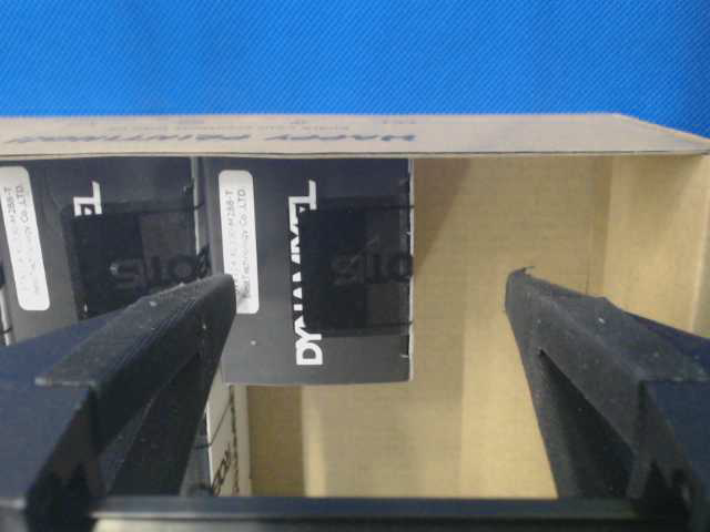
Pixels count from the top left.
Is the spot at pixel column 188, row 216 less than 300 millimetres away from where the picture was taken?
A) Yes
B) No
A)

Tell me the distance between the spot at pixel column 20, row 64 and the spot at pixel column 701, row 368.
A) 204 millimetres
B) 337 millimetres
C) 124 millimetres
A)

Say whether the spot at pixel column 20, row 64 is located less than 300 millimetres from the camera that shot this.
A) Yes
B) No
A)

